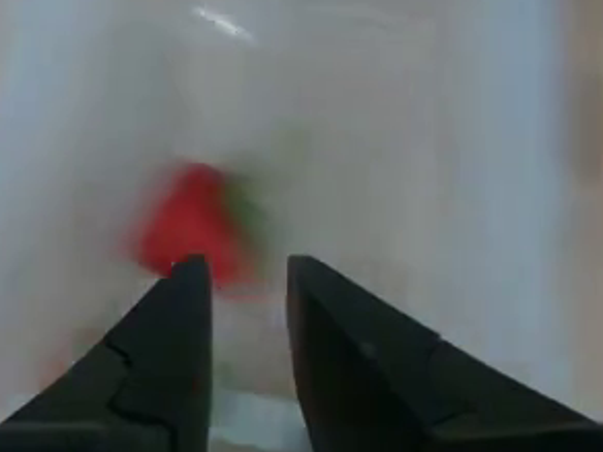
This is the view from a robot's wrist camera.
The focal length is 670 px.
**Question:** Estimate how far from the lens the point at (x=323, y=269) is.
[a] 22.2 centimeters [b] 10.3 centimeters [c] 48.2 centimeters
**Answer:** b

**Question:** In this picture, how far from the camera is the point at (x=467, y=271)?
[a] 37.2 centimeters [b] 18.8 centimeters
**Answer:** b

**Question:** What is the Euclidean distance between the point at (x=401, y=135) and the point at (x=139, y=358)?
[a] 25.0 centimeters [b] 13.9 centimeters
**Answer:** b

**Question:** How far off is the point at (x=457, y=81) from whoever took this picture?
[a] 20.1 centimeters [b] 41.3 centimeters
**Answer:** a

